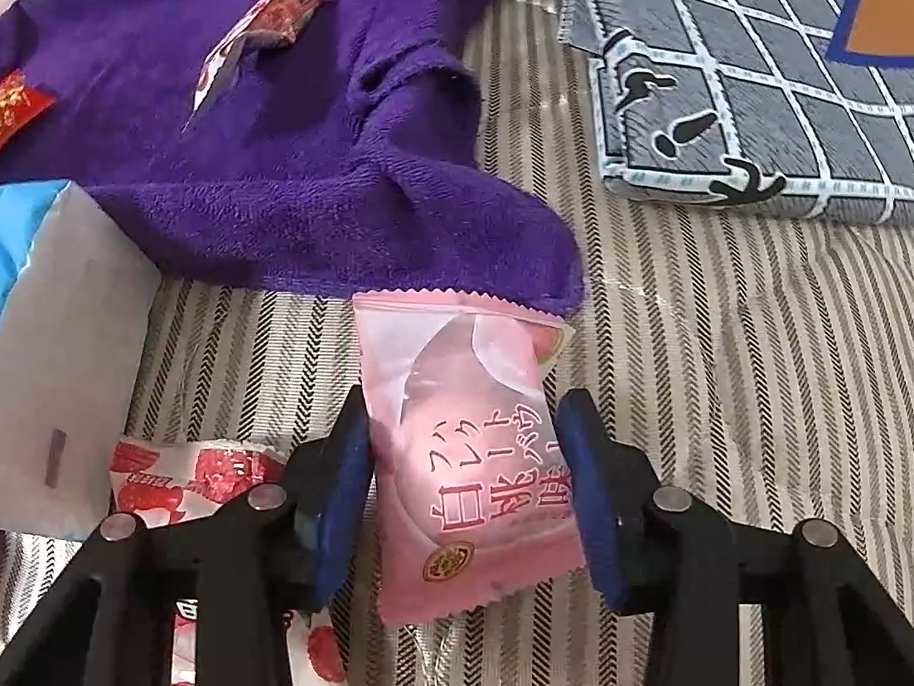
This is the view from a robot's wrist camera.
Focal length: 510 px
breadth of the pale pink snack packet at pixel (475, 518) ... 4 centimeters.
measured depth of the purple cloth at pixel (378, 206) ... 12 centimeters.
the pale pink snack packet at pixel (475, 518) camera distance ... 9 centimeters.
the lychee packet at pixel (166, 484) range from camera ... 10 centimeters.
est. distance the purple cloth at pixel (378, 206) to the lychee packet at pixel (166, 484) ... 9 centimeters.
